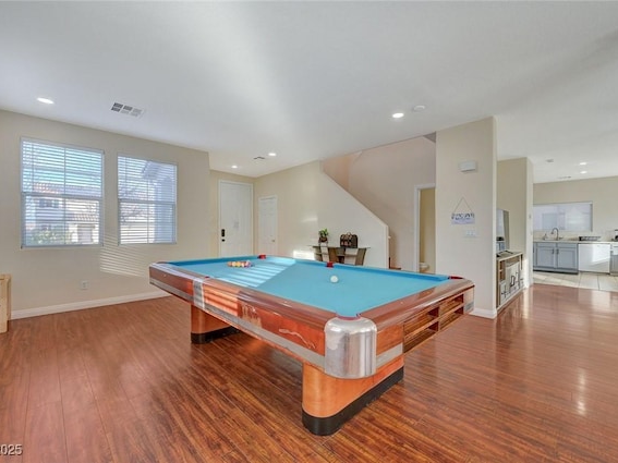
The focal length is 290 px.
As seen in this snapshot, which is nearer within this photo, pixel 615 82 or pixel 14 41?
pixel 14 41

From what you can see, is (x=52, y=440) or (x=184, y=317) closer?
(x=52, y=440)

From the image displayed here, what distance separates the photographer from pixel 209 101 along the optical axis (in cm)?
324

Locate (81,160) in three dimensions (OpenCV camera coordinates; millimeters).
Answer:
(-3181, -990, 4041)

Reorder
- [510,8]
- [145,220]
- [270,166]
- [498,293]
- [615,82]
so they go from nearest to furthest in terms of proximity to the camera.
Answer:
[510,8], [615,82], [498,293], [145,220], [270,166]

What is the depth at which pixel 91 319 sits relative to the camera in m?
3.54

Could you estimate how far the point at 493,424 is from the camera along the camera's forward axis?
1.64m

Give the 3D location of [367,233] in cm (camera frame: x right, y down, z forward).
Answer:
(112, 4, 548)

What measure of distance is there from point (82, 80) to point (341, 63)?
247cm

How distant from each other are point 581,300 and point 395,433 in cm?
477

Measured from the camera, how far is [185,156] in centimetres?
507

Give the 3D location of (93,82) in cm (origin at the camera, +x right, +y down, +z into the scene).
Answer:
(-210, -145, 281)

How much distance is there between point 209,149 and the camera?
515cm

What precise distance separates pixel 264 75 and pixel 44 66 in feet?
6.35

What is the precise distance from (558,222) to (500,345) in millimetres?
7469

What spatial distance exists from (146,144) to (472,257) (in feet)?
16.8

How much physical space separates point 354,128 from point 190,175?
299 cm

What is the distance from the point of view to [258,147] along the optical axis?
504cm

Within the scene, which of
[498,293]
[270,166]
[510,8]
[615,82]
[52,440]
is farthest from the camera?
[270,166]

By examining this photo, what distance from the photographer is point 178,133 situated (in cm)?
430

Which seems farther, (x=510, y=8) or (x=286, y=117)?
(x=286, y=117)

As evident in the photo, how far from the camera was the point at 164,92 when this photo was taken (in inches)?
119

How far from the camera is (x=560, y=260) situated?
24.2 ft
